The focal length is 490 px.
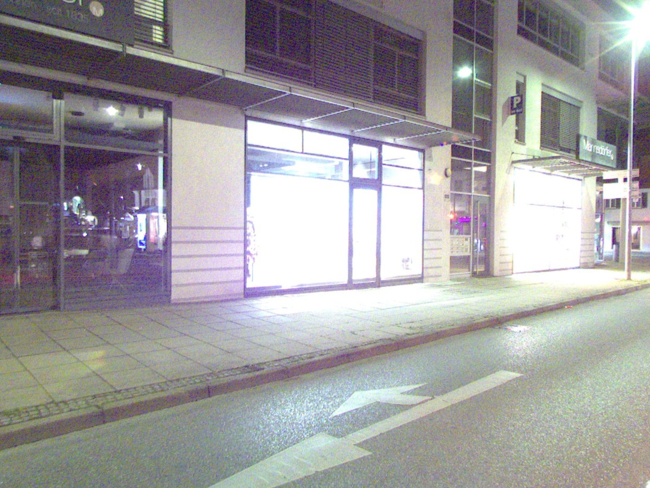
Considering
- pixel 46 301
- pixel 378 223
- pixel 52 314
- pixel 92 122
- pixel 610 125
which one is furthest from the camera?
pixel 610 125

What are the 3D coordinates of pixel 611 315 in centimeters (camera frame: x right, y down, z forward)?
(527, 127, 975)

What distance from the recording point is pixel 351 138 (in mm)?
11640

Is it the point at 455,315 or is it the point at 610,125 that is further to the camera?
the point at 610,125

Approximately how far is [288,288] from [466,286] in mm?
5007

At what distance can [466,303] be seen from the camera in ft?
33.0

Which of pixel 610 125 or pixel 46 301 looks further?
pixel 610 125

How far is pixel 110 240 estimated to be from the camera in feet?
36.8

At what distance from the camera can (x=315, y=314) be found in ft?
27.0

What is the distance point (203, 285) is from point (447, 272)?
8.11 meters

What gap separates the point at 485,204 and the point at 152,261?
11.5m

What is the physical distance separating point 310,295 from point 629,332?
5328 mm

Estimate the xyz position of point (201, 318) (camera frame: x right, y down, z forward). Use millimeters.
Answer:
(-1897, 1090, 7324)

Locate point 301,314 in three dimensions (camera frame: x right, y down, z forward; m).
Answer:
(-0.41, 1.12, 8.15)

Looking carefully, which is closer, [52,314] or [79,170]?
[52,314]

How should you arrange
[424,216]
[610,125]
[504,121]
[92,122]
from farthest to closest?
[610,125], [504,121], [424,216], [92,122]

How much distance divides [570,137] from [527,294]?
38.5ft

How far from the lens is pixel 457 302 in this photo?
10113 millimetres

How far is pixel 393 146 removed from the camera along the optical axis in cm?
1384

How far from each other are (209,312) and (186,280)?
3.60 ft

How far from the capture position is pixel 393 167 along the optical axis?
15515 millimetres

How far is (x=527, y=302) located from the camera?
10.4 m

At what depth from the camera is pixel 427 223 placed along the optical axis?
1392 centimetres
